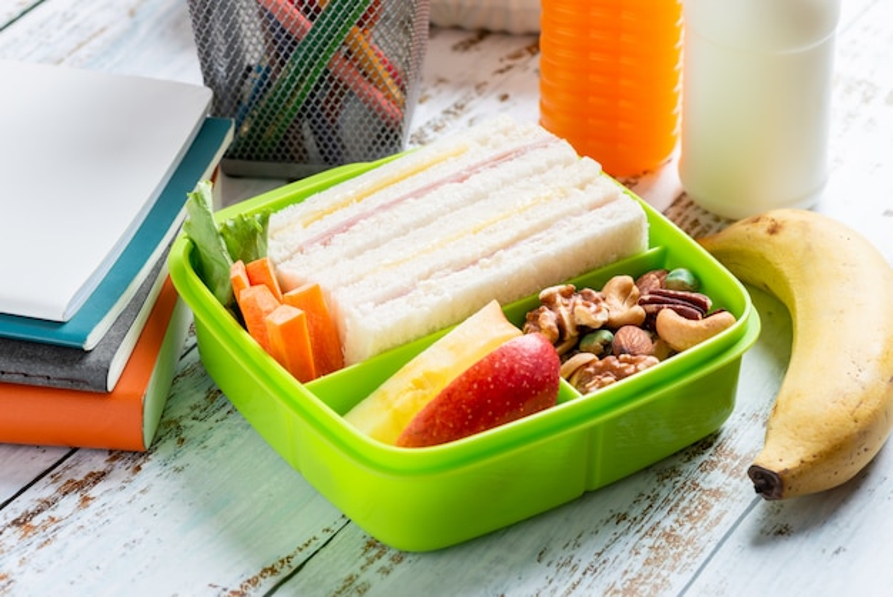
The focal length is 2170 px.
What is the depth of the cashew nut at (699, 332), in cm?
77.0
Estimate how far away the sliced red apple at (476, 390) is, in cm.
73.4
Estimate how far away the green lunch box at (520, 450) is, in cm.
75.2
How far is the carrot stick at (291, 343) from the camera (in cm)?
76.3
